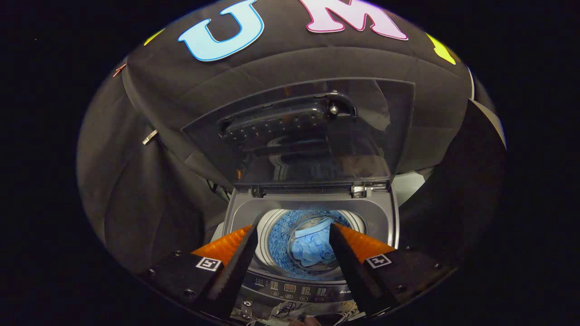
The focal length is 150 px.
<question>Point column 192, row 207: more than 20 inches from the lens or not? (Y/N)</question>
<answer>Y</answer>
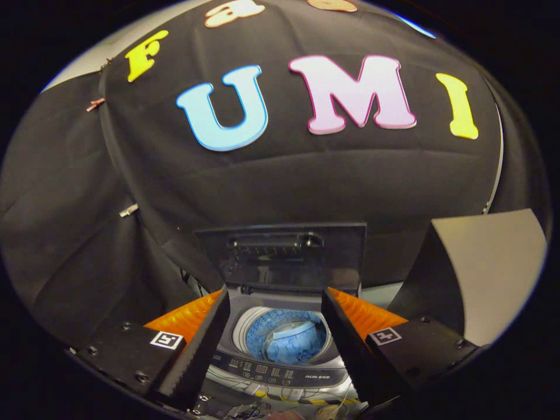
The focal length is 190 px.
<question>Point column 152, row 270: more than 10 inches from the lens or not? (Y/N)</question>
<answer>Y</answer>
